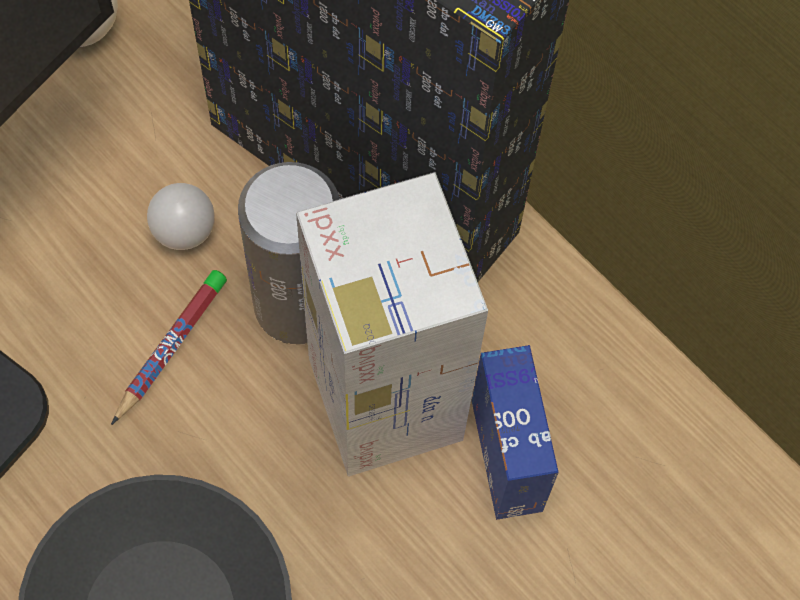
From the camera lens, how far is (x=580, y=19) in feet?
4.652

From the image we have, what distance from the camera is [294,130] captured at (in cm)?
88.0

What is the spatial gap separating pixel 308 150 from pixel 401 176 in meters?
0.081

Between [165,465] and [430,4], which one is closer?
[430,4]

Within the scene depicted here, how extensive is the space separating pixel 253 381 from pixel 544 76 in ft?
0.857

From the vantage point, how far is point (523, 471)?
2.612 feet

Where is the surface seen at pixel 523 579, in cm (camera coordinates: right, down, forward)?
(6.8, 15.5, 85.3)

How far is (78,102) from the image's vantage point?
966 millimetres

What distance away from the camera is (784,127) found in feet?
4.166

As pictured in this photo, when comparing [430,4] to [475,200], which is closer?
[430,4]

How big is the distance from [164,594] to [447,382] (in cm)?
20.3

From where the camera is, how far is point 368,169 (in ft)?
2.801

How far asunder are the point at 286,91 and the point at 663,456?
298 millimetres

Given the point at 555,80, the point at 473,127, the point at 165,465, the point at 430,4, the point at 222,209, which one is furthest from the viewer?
the point at 555,80

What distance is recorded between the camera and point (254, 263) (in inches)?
32.08

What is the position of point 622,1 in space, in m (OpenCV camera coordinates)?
(0.194, -0.260, 1.341)

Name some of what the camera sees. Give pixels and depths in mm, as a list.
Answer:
- ball [180,216]: 894 mm
- can [279,243]: 783 mm

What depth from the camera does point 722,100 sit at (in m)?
1.317
